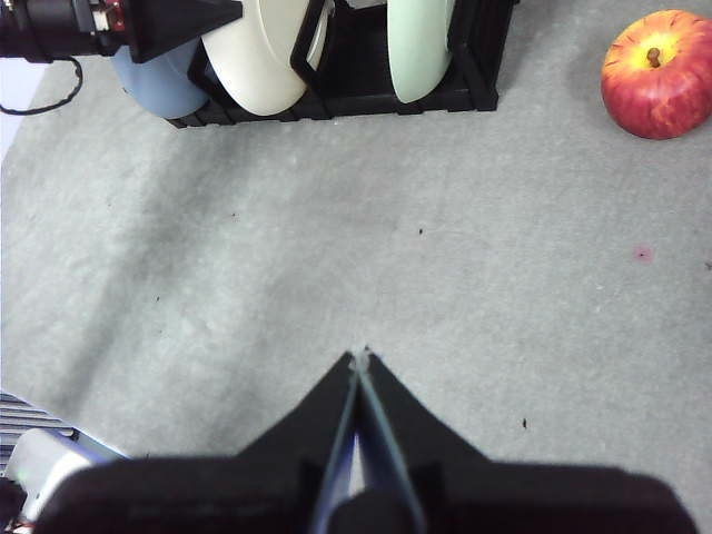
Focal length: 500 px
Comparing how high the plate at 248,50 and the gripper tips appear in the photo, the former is higher.
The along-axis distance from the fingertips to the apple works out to 21.4 centimeters.
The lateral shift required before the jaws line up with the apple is 17.2 centimeters to the right.
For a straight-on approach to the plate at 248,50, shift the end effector 9.1 centimeters to the left and 8.6 centimeters up.
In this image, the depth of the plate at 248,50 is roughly 39.4 centimeters.
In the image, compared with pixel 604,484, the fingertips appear higher.
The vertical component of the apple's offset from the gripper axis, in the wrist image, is 7.1 centimeters up.
